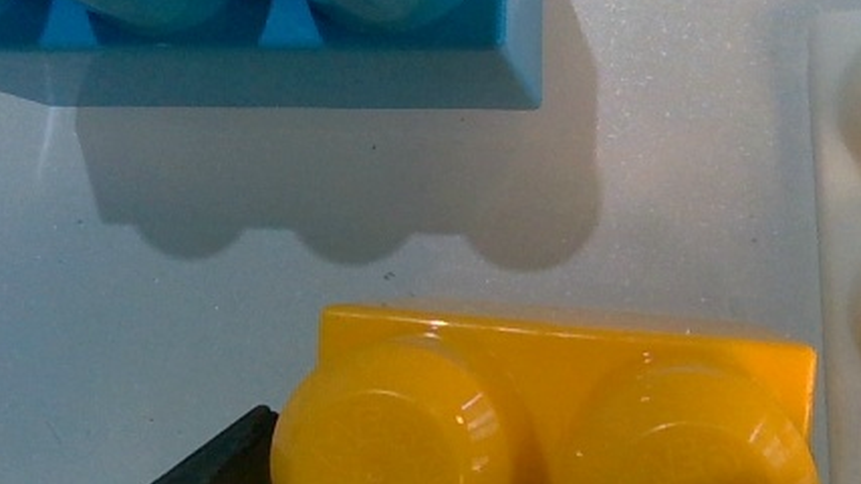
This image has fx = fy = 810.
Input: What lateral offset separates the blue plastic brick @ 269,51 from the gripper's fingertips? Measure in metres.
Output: Roughly 0.045 m left for the blue plastic brick @ 269,51.
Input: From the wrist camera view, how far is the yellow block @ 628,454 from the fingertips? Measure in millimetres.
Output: 22 mm in a straight line.
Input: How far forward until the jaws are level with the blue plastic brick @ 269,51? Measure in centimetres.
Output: 3.0 cm.
